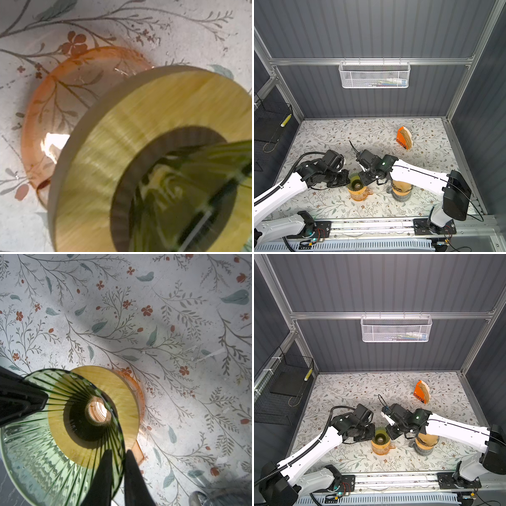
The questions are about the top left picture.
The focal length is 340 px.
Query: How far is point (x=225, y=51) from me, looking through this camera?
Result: 25.2 centimetres
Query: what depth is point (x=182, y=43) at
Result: 23.5 centimetres
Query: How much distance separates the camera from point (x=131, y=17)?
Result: 21.5 centimetres
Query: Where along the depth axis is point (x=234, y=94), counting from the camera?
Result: 13.8 centimetres
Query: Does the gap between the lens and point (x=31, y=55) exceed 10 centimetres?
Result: yes
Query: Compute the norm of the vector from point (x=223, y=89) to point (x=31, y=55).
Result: 11.5 centimetres
